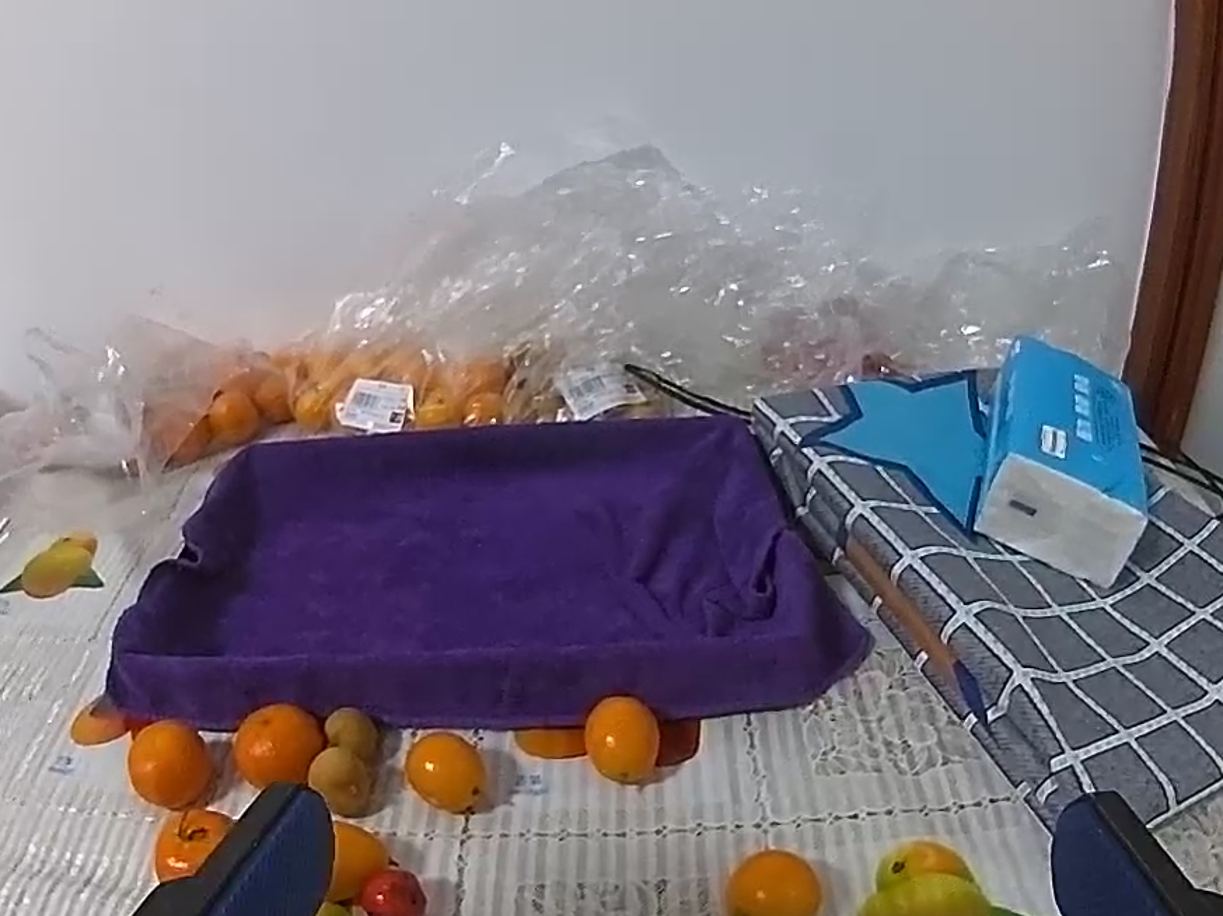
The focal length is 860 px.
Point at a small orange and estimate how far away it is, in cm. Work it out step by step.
Pixel: (624, 734)
Edges: (622, 696), (622, 782)
Size in pixels = 782 - 696 = 86 px
Actual size ≈ 3.6 cm
Distance = focal length × actual size / size in pixels = 860 × 3.6 / 86 = 36.0 cm
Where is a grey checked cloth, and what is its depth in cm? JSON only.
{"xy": [1162, 684], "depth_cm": 37.3}
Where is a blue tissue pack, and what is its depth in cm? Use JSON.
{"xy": [1068, 500], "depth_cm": 41.9}
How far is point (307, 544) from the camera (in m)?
0.479
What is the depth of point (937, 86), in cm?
58.1
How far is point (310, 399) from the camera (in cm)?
59.3
